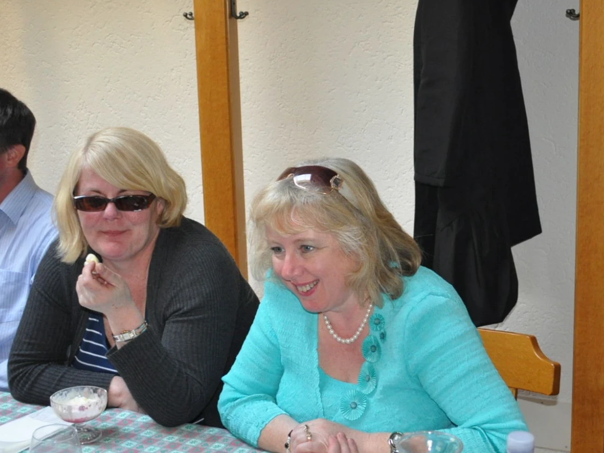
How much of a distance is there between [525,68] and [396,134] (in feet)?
1.86

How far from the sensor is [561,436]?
3.50 metres

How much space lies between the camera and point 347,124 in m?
3.65

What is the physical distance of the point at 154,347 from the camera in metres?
2.11

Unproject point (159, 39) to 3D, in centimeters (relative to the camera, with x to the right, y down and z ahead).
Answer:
(-59, -78, 394)

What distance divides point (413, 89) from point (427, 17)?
442 mm

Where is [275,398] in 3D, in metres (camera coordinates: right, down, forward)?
(-0.06, 0.40, 2.17)

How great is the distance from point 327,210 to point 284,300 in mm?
260

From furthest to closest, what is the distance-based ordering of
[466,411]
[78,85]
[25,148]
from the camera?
1. [78,85]
2. [25,148]
3. [466,411]

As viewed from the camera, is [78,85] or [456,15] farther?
[78,85]

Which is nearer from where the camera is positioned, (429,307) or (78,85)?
(429,307)

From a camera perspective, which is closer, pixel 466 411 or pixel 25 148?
pixel 466 411

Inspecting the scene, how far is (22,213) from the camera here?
306 centimetres

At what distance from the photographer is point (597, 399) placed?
2.75 metres

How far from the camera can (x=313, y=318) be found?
212 cm

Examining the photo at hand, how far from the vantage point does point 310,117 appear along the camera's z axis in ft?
12.2

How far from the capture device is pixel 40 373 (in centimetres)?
237

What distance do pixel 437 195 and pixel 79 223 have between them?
107 cm

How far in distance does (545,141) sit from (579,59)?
2.11 ft

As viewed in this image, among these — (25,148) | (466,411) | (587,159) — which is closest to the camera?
(466,411)

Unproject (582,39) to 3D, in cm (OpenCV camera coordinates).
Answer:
(81, -54, 260)

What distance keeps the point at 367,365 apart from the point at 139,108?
2.33 metres

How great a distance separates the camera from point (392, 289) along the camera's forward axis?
2.03 m
